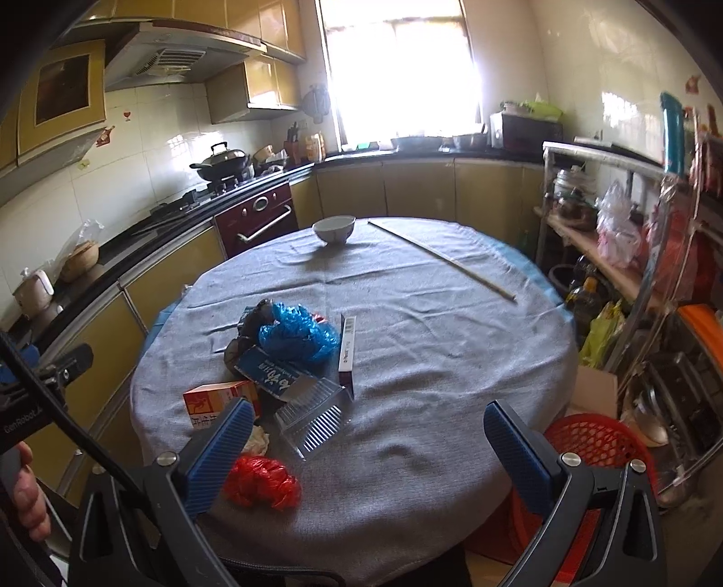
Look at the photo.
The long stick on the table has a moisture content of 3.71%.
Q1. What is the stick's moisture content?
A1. The stick's moisture content is 3.71%.

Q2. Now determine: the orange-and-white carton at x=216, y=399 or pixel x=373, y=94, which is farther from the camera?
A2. Pixel x=373, y=94

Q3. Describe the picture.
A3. A kitchen with a cloth-covered round table holding a bowl, a long stick, boxes and crumpled plastic bags, with gripper jaws in the foreground.

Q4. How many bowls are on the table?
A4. Just one

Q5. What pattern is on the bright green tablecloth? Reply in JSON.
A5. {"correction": "The tablecloth is not bright green; it is a plain greyish-blue."}

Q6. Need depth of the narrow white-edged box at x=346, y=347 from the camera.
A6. 32.9 cm

